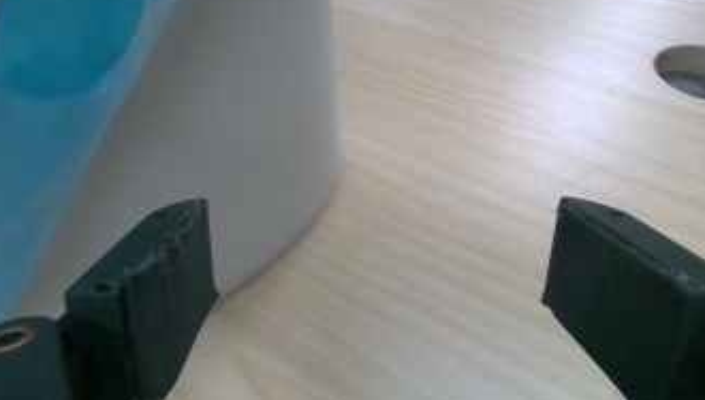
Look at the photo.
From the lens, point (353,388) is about 16.2cm away.
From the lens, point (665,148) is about 22.1cm away.
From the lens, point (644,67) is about 25.8cm away.
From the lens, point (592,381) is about 16.0cm away.
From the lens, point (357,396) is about 16.0cm away.
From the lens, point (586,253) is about 8.7cm away.
